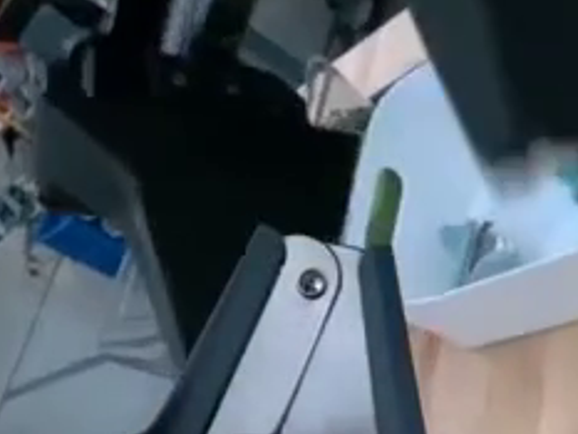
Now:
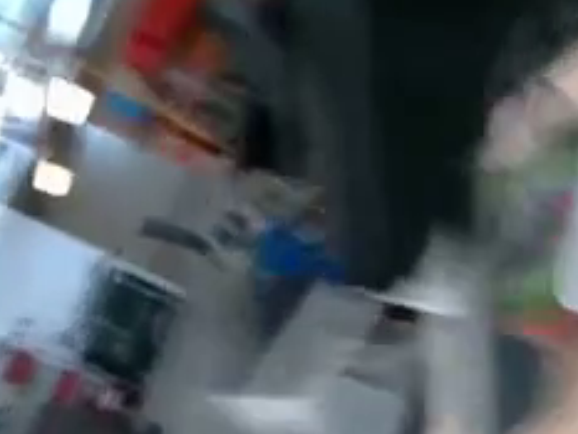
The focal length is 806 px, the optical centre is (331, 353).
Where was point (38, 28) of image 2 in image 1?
out of view
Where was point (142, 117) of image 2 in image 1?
out of view
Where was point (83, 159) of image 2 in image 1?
out of view
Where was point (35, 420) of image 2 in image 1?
out of view
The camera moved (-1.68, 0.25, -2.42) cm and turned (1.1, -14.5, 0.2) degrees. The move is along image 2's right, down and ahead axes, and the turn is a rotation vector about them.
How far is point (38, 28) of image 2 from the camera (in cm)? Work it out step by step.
In image 1: out of view, so can't triangulate
Depth by eye ~ 420.9 cm
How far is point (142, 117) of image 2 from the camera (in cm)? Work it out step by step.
In image 1: out of view, so can't triangulate
Depth by eye ~ 337.9 cm
